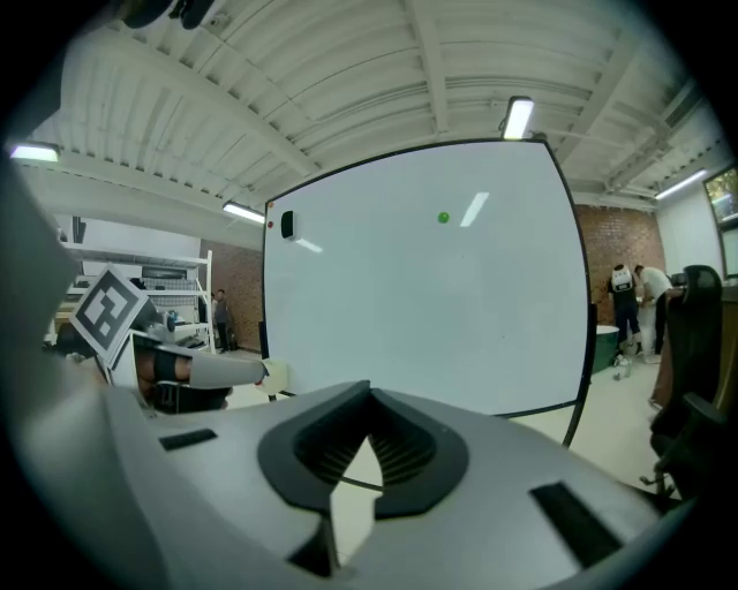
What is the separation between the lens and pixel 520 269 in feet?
1.301

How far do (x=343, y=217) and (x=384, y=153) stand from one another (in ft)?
0.940

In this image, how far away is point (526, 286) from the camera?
0.391 m

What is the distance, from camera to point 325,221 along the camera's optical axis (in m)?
0.606

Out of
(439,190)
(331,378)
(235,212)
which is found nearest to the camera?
(439,190)

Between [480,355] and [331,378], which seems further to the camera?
[331,378]

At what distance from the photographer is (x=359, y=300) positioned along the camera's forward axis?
555 millimetres

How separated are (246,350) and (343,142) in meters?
4.562

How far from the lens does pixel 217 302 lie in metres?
3.398

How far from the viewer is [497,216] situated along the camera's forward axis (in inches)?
16.42

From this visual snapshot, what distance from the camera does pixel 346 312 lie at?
57.0 centimetres

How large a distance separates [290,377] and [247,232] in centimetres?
324.2

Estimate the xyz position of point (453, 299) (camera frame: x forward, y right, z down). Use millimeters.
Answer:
(460, 237, 16)

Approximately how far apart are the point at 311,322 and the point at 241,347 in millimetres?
4334

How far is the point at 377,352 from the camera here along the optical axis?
0.533m

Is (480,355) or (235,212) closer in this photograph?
(480,355)

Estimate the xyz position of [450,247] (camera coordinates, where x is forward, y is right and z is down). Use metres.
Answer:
(0.464, 0.232, -0.132)

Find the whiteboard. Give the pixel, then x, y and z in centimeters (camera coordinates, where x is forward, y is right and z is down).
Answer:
(428, 289), at (48.4, 16.9, -1.0)
